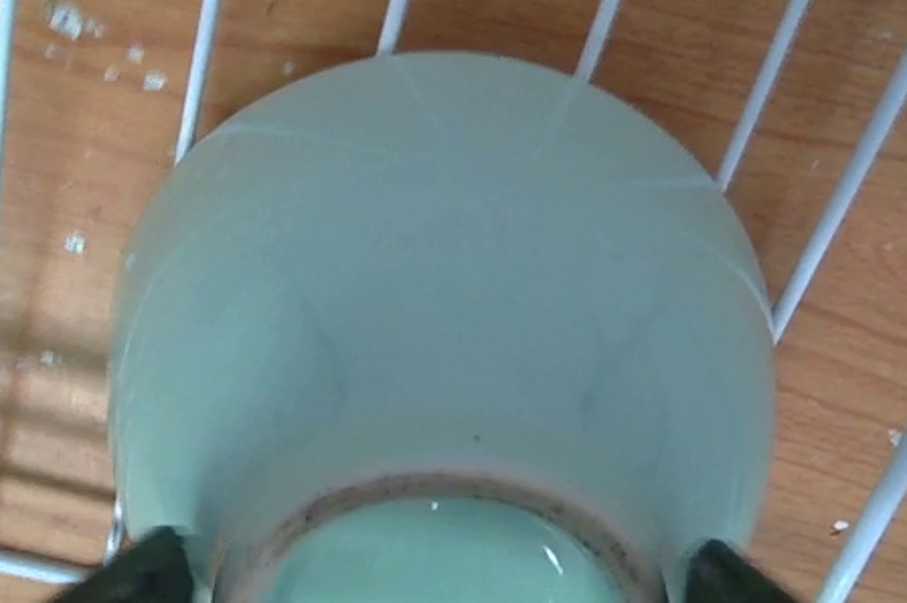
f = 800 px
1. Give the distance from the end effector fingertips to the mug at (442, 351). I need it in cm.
about 3 cm
